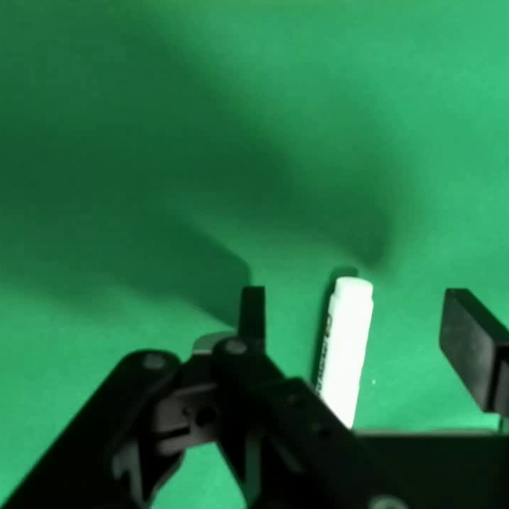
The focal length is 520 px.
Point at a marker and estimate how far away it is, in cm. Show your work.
Location: (350, 305)
Opposite edges: (322, 347), (364, 354)
Span in the image = √((364 - 322)² + (354 - 347)²) = 43 px
True span ≈ 1.7 cm
Depth = focal length · true span / span in the image = 520 · 1.7 / 43 = 20.6 cm
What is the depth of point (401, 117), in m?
0.19
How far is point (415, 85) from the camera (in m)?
0.18
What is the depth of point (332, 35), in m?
0.17
